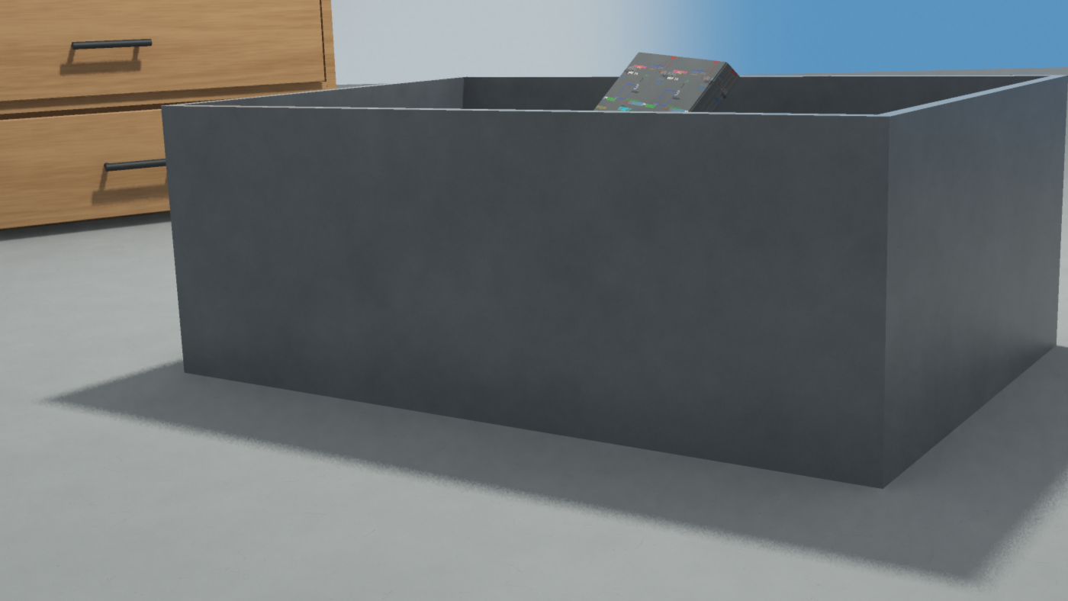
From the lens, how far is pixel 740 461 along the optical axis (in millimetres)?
883

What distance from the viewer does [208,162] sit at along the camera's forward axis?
3.612ft

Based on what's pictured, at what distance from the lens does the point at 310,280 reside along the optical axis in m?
1.063

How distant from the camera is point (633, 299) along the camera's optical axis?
0.905 metres

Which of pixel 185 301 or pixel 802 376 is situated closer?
pixel 802 376

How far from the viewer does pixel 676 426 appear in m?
0.905

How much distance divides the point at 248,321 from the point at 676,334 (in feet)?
1.260

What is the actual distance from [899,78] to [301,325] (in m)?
0.536

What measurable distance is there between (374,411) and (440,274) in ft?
0.392

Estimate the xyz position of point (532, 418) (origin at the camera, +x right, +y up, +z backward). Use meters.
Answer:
(-0.001, -0.081, -0.969)

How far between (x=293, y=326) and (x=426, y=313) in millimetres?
134

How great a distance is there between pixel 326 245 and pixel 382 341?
85mm

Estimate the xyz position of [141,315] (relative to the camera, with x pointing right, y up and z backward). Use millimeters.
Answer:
(-391, -15, -1397)

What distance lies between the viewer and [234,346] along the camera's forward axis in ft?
3.688

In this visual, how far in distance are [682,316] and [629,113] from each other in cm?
13.2

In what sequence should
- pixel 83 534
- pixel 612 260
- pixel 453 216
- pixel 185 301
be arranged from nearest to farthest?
pixel 83 534
pixel 612 260
pixel 453 216
pixel 185 301

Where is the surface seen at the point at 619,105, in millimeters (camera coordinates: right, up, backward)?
(70, 160, -1150)

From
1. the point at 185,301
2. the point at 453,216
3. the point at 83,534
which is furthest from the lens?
the point at 185,301

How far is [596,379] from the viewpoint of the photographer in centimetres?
93.3

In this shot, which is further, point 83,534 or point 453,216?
point 453,216

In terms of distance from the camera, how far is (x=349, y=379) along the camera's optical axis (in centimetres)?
106.0

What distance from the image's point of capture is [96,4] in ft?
6.634
